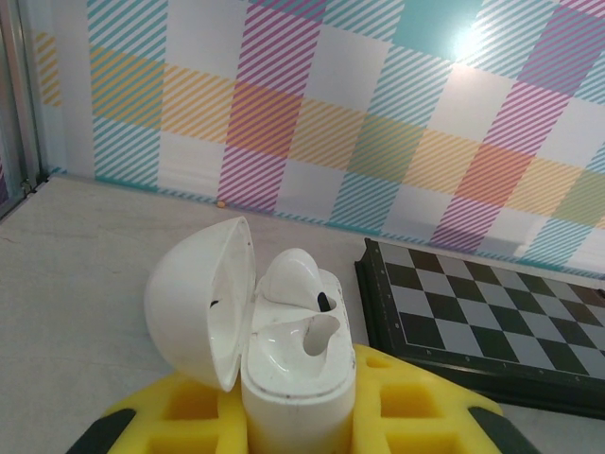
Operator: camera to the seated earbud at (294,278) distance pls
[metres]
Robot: About 0.081 m
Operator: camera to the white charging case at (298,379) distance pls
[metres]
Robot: About 0.060 m
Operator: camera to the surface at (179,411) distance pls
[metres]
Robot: About 0.067 m
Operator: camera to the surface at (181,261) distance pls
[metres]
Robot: About 0.067 m
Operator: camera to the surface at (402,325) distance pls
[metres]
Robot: About 0.361 m
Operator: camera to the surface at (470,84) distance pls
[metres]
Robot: About 0.480 m
